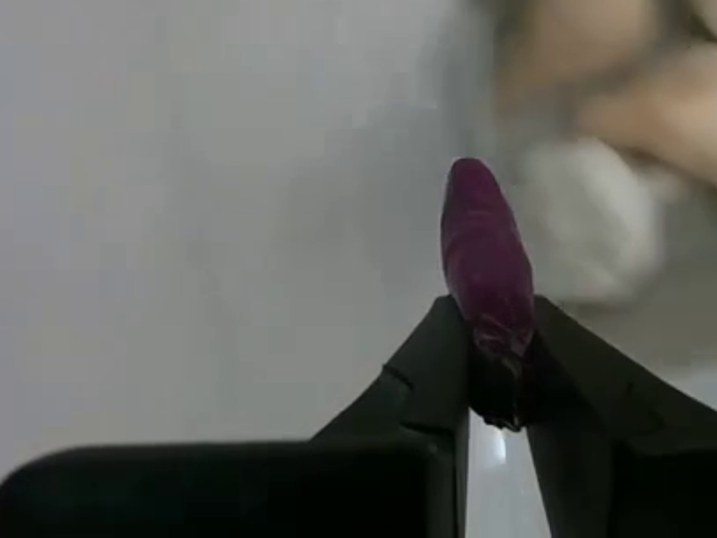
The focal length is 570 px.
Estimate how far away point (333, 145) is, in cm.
21.7
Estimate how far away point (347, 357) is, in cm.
22.9
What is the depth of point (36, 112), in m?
0.208
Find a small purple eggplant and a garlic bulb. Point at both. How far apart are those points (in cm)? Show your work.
Small purple eggplant: at (485, 263), depth ≈ 10.3 cm
Garlic bulb: at (587, 27), depth ≈ 18.1 cm
Gap across the image ≈ 8.0 cm
Depth gap = 18.1 - 10.3 = 7.8 cm
Total distance = √(gap across the image² + depth gap²) = √(8.0² + 7.8²) = 11.2 cm
